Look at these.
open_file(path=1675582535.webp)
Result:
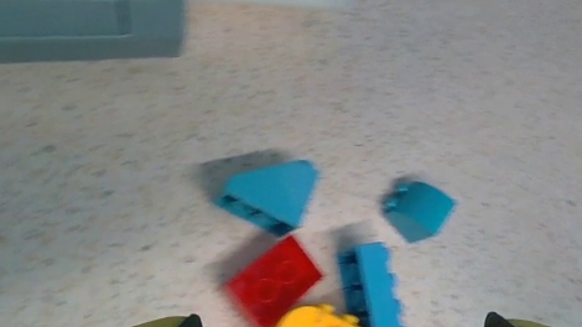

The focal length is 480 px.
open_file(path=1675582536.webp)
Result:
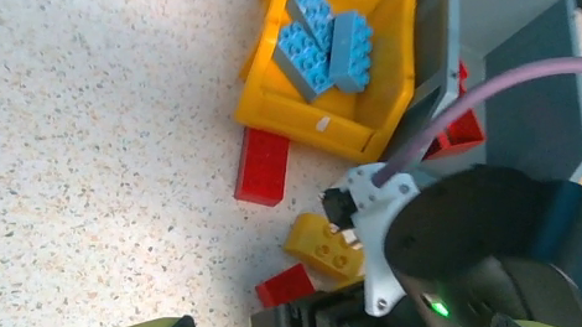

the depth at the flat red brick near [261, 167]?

35.3 cm

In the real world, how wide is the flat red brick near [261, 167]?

3.4 cm

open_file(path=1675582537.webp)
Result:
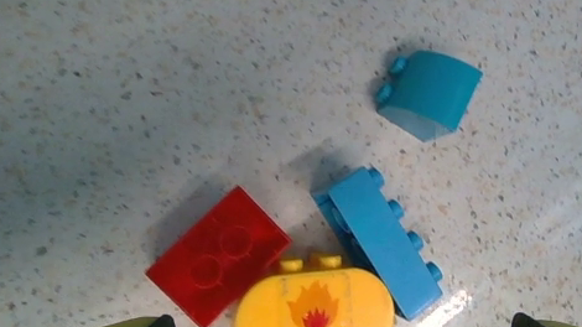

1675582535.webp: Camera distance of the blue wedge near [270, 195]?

27.2 cm

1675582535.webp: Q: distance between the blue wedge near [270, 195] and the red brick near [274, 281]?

4.8 cm

